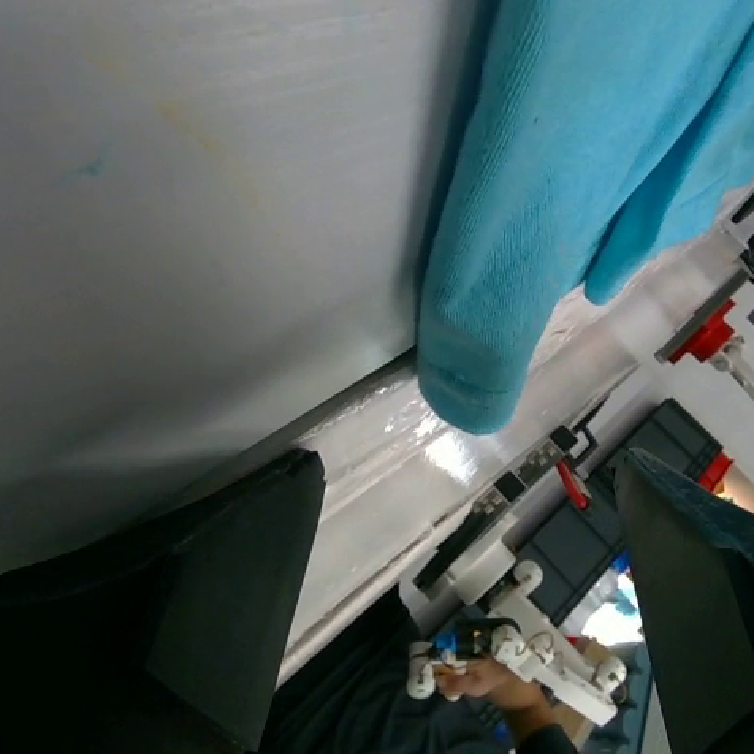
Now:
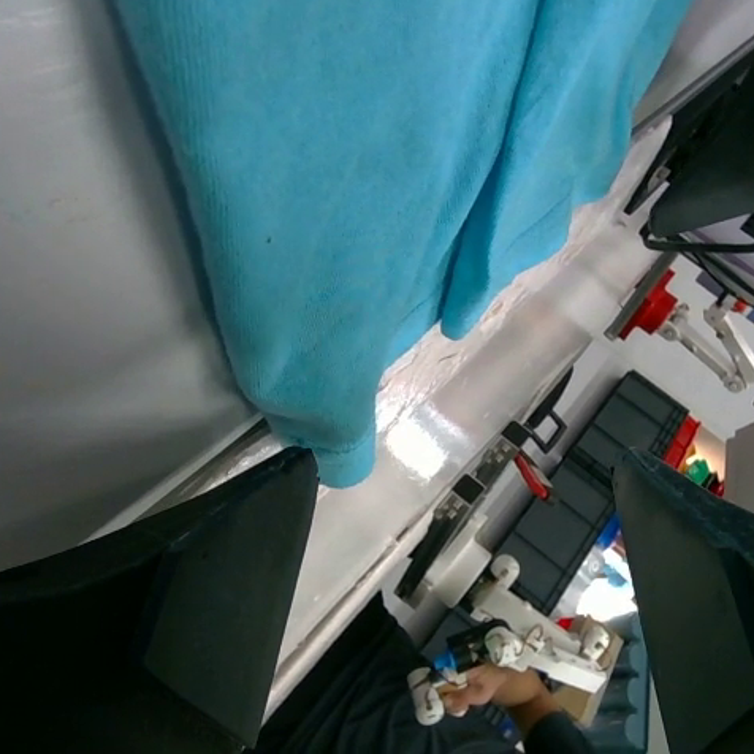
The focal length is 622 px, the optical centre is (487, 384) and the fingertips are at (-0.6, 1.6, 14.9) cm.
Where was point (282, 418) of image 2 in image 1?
[444, 345]
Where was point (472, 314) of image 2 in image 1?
[624, 277]
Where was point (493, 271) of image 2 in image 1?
[657, 235]
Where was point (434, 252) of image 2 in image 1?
[617, 199]
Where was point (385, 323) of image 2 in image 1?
[570, 260]
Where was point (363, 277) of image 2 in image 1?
[565, 203]
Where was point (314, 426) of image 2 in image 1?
[477, 358]
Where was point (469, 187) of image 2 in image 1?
[671, 132]
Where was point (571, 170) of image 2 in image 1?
[739, 146]
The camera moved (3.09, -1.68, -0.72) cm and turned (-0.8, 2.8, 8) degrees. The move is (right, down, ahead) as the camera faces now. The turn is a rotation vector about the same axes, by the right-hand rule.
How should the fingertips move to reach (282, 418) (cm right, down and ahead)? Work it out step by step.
Same point in image 1: (444, 345)
Lens distortion: small
Corrected for the turn = (444, 345) rotated by (0.8, -2.8, -8) degrees = (408, 345)
Disparity in x = 408 - 282 = 126 px
Pixels from centre = 408 - 487 = -79 px
Depth = (focal length * move right - pixels from centre * move ahead) / disparity = (622 * 3.09 - (-79) * (-0.72)) / 126 = (1921.98 - 56.88) / 126 = 1865.1 / 126 = 14.8 cm
Right of the camera = (x - centre x) * depth / focal length = (282 - 487) * 14.8 / 622 = -4.9 cm
Down from the camera = (y - centre y) * depth / focal length = (418 - 384) * 14.8 / 622 = 0.8 cm
From the fingertips = (right, down, depth) - fingertips = (-4.9, 0.8, 14.8) - (-0.6, 1.6, 14.9) = (-4.3, -0.8, -0.1) cm
Between the fingers? maybe
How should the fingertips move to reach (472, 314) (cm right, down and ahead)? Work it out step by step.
Same point in image 1: (624, 277)
Lens distortion: small
Corrected for the turn = (624, 277) rotated by (0.8, -2.8, -8) degrees = (576, 253)
Disparity in x = 576 - 472 = 104 px
Pixels from centre = 576 - 487 = 89 px
Depth = (focal length * move right - pixels from centre * move ahead) / disparity = (622 * 3.09 - 89 * (-0.72)) / 104 = (1921.98 - (-64.08)) / 104 = 1986.06 / 104 = 19.1 cm
Right of the camera = (x - centre x) * depth / focal length = (472 - 487) * 19.1 / 622 = -0.5 cm
Down from the camera = (y - centre y) * depth / focal length = (314 - 384) * 19.1 / 622 = -2.1 cm
From the fingertips = (right, down, depth) - fingertips = (-0.5, -2.1, 19.1) - (-0.6, 1.6, 14.9) = (0.1, -3.7, 4.2) cm
Between the fingers? no
